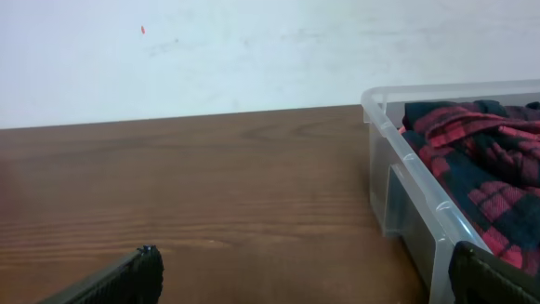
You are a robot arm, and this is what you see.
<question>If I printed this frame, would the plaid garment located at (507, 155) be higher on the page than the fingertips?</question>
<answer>Yes.</answer>
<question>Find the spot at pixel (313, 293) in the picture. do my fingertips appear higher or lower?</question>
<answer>The fingertips are higher in the picture.</answer>
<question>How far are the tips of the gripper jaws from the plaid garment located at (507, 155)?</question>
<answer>Around 177 millimetres, I'd say.</answer>
